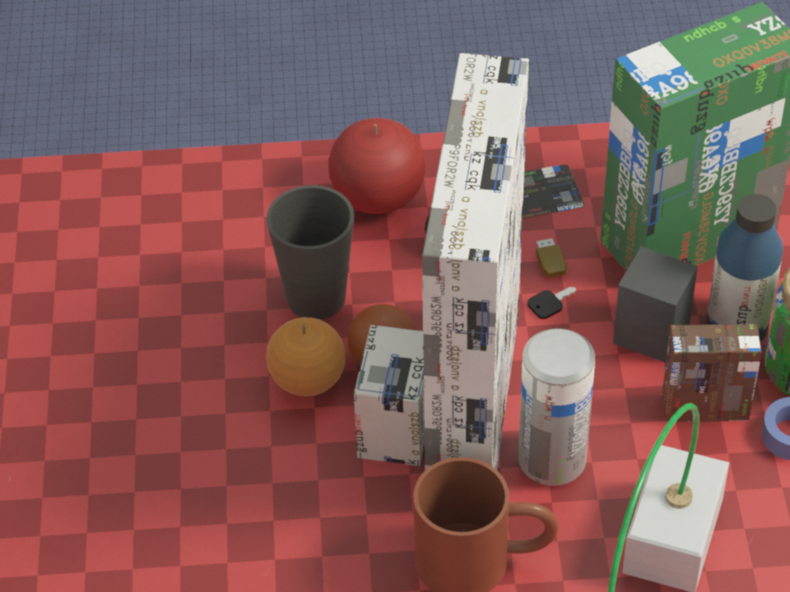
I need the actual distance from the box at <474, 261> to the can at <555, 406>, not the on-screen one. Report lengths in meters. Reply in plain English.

About 0.20 m apart.

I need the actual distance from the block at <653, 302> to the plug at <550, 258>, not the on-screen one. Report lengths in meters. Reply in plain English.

About 0.14 m apart.

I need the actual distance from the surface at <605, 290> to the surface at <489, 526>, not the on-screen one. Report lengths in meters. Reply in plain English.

About 0.33 m apart.

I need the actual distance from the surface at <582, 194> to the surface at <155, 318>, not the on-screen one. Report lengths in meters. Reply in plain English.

About 0.39 m apart.

